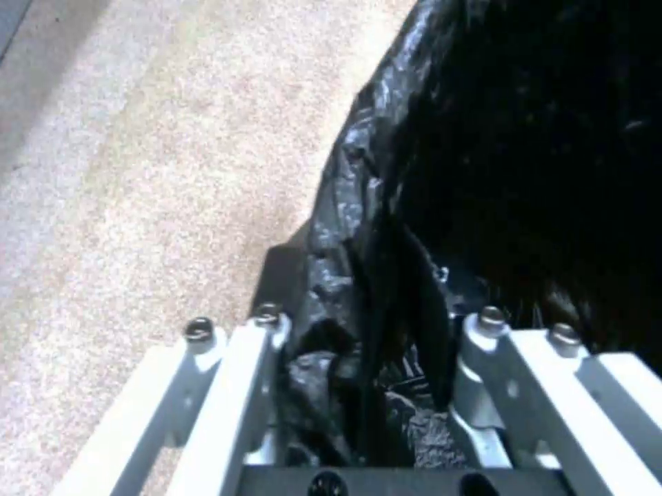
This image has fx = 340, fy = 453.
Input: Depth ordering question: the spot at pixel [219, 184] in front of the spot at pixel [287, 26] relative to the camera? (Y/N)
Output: Y.
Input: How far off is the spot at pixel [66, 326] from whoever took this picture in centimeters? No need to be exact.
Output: 30 centimeters.
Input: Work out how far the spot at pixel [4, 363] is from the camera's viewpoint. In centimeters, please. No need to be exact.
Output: Somewhere near 29 centimeters.
